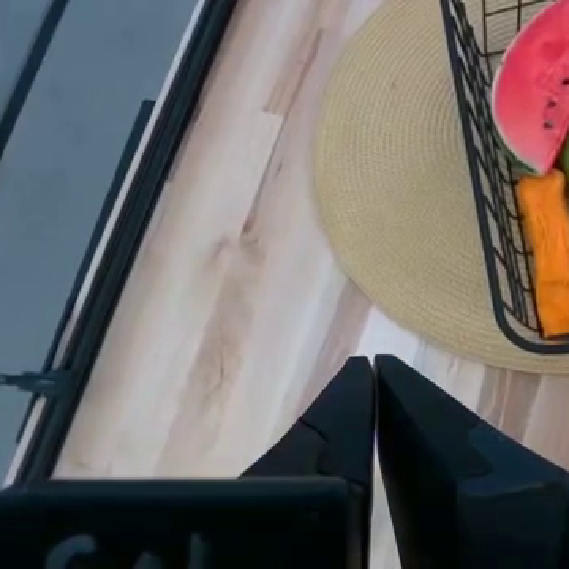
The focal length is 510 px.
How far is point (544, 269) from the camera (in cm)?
34.1
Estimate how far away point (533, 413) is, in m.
0.355
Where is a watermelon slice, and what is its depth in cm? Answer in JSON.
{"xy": [561, 48], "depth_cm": 34.8}
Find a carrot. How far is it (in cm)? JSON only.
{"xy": [544, 204], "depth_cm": 34.6}
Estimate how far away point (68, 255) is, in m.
1.631
